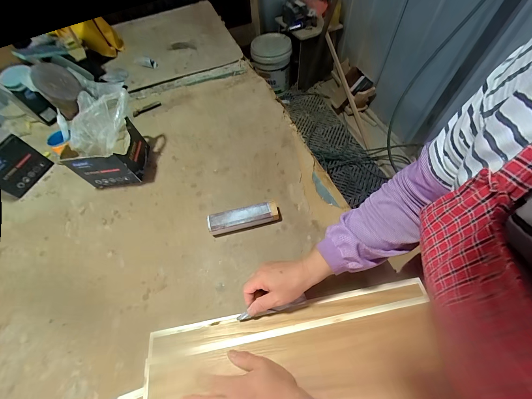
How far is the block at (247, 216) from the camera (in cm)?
50.8
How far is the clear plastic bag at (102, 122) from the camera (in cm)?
52.6
